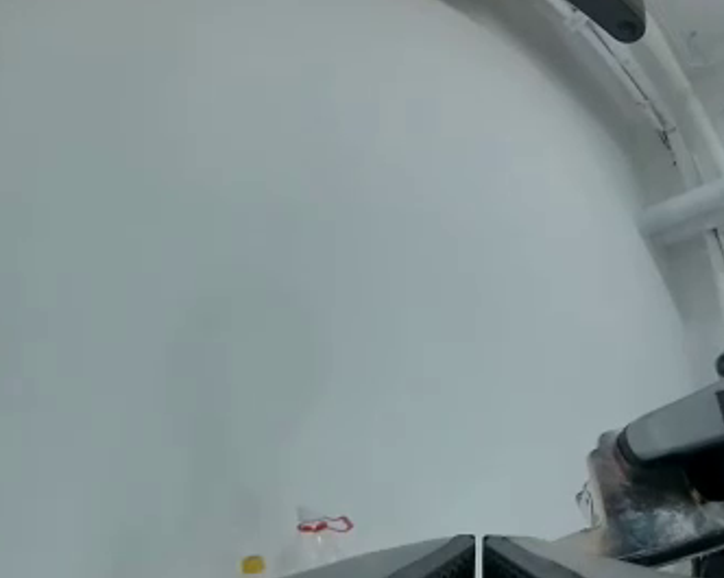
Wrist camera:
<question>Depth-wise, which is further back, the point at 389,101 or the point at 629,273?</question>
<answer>point at 629,273</answer>
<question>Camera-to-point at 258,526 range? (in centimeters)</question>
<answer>38.9</answer>
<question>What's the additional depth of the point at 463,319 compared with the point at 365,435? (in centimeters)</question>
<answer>15.7</answer>
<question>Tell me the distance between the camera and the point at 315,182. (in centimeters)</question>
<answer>62.1</answer>
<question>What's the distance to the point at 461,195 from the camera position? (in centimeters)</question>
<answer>77.4</answer>
